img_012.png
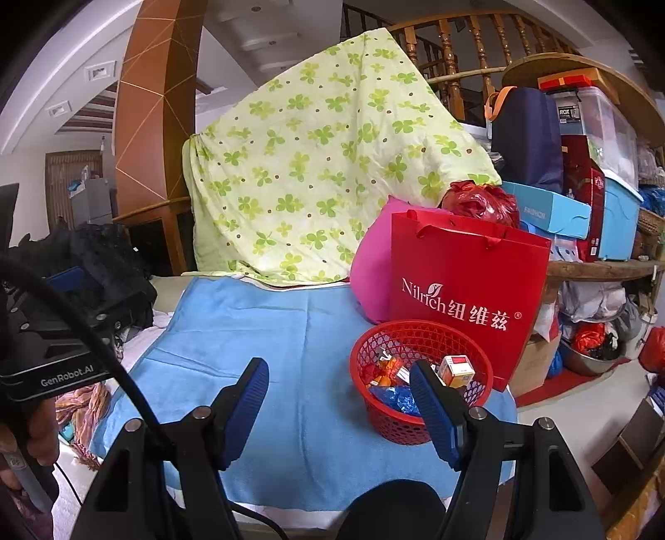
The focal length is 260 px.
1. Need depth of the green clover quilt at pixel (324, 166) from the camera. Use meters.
1.111
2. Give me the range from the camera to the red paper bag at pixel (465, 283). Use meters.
0.410
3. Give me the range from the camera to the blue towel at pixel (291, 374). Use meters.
0.549
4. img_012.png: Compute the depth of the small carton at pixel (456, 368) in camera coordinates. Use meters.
0.374
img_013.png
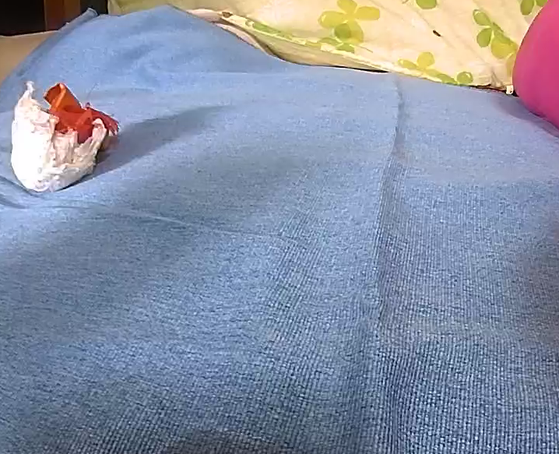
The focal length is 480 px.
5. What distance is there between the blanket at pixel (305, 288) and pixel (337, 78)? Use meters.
0.423
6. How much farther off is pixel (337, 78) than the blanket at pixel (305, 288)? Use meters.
0.370
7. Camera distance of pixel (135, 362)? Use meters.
0.135
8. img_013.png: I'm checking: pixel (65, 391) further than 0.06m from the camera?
yes
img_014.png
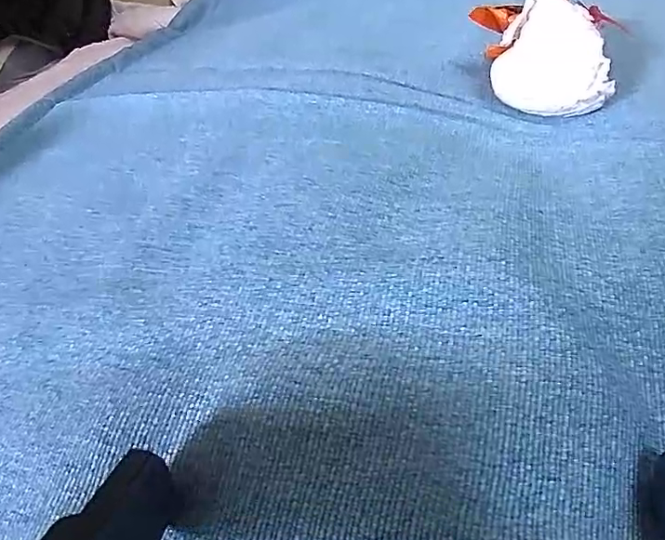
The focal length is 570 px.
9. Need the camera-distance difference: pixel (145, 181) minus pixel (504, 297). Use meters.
0.078
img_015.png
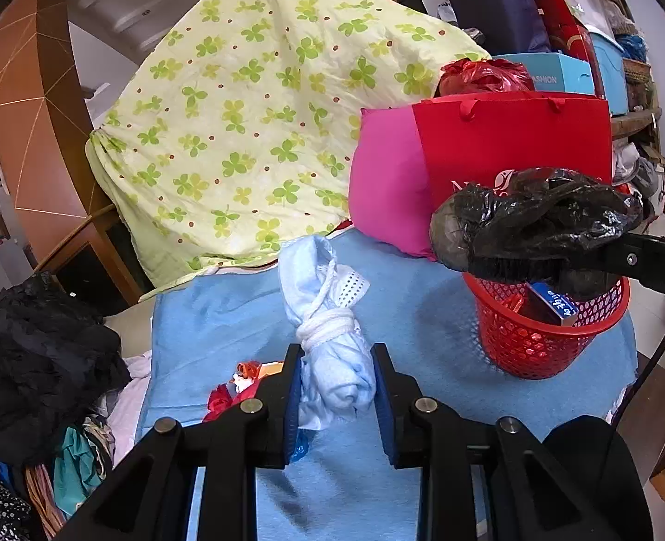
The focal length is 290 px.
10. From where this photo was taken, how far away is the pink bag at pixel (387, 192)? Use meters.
0.598
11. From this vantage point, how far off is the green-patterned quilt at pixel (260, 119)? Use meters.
0.939
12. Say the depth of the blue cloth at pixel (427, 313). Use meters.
0.461
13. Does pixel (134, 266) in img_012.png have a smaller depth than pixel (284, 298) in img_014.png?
no
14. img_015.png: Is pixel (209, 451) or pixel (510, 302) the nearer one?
pixel (209, 451)
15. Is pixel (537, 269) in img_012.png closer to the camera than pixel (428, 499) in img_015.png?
no
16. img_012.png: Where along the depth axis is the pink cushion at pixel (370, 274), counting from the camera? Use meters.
0.722
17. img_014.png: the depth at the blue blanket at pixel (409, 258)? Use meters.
0.154
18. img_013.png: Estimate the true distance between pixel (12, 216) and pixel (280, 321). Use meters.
0.186
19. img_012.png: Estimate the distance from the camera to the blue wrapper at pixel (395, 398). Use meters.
0.324
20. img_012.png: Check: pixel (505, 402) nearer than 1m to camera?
yes
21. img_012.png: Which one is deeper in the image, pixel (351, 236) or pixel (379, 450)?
pixel (351, 236)
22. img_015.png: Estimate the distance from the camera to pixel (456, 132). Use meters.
0.361
